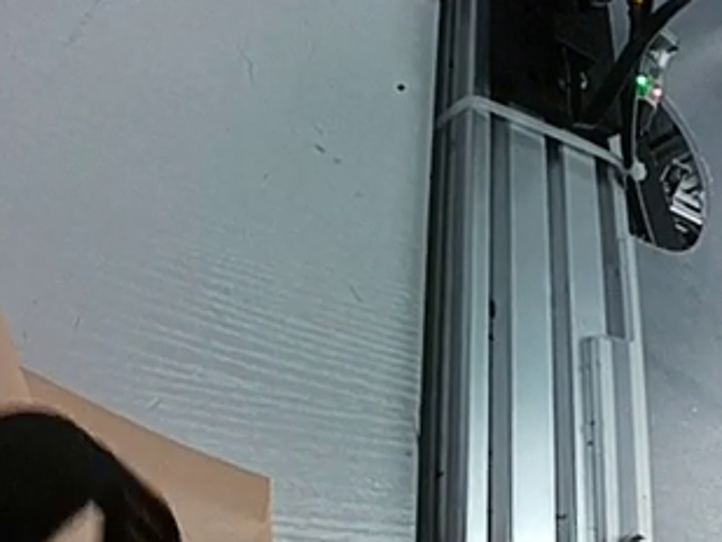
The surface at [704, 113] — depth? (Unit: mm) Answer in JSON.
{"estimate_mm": 415}

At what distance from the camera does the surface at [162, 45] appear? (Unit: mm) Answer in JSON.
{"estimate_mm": 264}

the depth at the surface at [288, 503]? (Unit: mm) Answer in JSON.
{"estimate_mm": 231}

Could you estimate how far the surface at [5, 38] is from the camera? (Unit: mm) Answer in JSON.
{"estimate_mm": 233}

